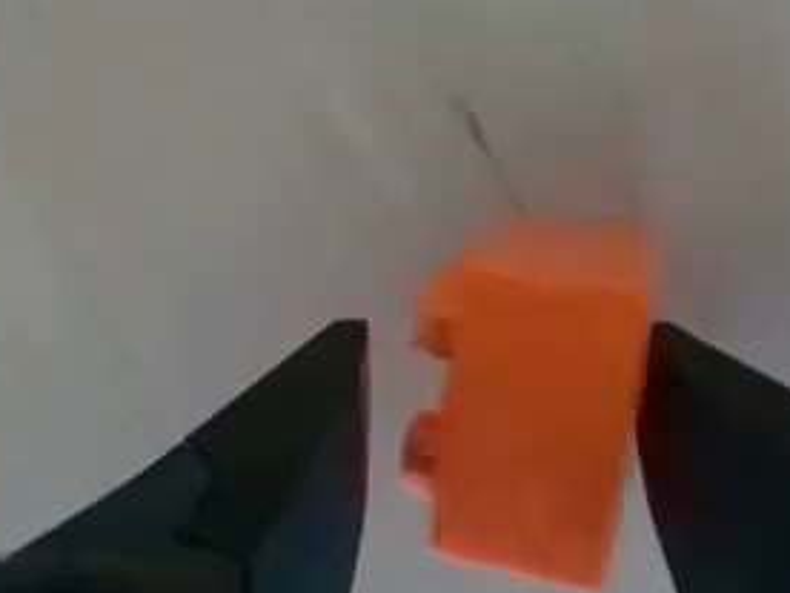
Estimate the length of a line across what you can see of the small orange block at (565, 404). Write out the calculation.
Real size: about 2.0 cm
Edge pixels: (443, 390), (634, 413)
Apparent size = sqrt((634 - 443)^2 + (413 - 390)^2) = 192 px
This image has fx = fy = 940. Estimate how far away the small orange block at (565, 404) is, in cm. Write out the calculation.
Depth = focal length * real size / apparent size = 940 * 2.0 / 192 = 9.8 cm
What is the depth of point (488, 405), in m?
0.10
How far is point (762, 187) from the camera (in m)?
0.12
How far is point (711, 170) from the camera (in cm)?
11.7
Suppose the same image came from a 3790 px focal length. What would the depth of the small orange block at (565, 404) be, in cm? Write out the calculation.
Depth = focal length * real size / apparent size = 3790 * 2.0 / 192 = 39.5 cm
